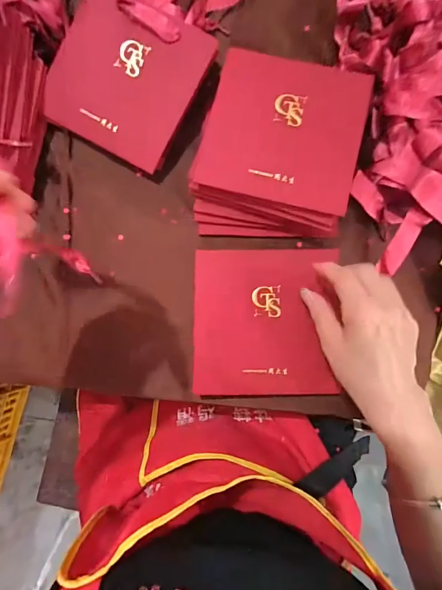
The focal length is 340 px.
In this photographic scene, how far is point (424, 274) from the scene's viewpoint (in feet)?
1.131

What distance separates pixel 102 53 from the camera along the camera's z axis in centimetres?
33.3

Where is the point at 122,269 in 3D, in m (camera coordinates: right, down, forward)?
(-0.099, -0.026, 0.345)

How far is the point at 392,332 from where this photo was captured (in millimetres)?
257

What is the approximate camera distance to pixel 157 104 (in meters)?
0.334

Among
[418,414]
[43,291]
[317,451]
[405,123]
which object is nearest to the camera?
[418,414]

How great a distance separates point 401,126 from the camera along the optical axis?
0.304 meters

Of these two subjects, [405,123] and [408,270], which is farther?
[408,270]

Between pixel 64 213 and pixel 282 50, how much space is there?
292 mm

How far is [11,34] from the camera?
0.307 m

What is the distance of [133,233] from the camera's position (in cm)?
35.0

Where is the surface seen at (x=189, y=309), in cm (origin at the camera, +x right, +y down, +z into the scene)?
(-3.1, 1.4, 33.3)

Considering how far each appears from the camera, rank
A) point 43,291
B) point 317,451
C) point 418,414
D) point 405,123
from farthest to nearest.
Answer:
point 317,451 → point 43,291 → point 405,123 → point 418,414

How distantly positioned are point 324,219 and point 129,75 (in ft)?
0.770

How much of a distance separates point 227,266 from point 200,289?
3.5cm

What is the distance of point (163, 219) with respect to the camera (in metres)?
0.350

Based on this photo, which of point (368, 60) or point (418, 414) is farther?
point (368, 60)

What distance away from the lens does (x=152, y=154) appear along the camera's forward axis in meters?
0.338

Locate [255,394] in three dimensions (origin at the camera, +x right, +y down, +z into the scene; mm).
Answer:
(34, 98, 336)

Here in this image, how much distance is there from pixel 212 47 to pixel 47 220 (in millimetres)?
230

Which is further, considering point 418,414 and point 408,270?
point 408,270

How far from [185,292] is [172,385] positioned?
0.090 meters

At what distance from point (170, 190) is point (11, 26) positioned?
195 mm
